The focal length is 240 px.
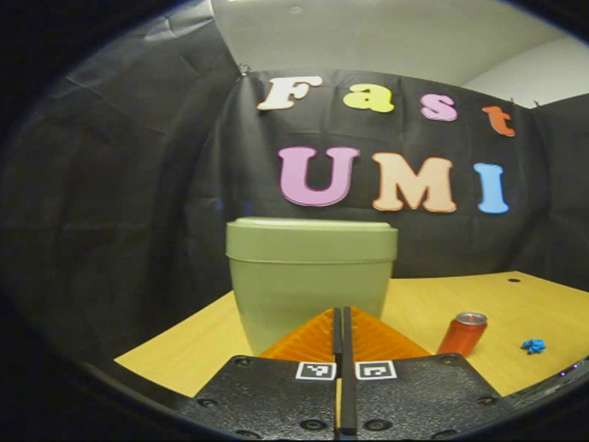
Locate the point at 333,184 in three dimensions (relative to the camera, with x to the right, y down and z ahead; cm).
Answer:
(14.6, -15.9, 86.8)

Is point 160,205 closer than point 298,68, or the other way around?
point 160,205

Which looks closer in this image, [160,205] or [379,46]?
[160,205]

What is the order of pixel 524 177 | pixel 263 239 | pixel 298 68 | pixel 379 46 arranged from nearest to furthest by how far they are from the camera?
pixel 263 239
pixel 524 177
pixel 298 68
pixel 379 46

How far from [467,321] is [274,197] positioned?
2.651 feet

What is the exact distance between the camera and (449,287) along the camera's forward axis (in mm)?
642

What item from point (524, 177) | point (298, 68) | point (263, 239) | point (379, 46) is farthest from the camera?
point (379, 46)

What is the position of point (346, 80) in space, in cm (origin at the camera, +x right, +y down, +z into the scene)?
(20.7, -76.3, 89.6)

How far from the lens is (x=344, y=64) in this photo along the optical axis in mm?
1651

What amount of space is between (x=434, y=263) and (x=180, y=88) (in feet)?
4.216

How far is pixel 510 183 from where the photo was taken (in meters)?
0.672

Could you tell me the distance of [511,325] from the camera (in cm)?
30.1

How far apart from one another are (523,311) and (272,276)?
66.5 centimetres

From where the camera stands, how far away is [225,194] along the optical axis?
985 mm

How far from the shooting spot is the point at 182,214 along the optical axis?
0.964m

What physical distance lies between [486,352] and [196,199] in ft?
3.700

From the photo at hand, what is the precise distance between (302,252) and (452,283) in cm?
76.3

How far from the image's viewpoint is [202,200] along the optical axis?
969 millimetres

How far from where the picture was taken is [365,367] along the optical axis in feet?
0.220

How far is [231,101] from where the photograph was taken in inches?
38.94

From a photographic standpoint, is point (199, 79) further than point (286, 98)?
No

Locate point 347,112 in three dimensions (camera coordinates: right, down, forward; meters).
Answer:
(0.209, -0.535, 0.878)

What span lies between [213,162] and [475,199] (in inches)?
44.93
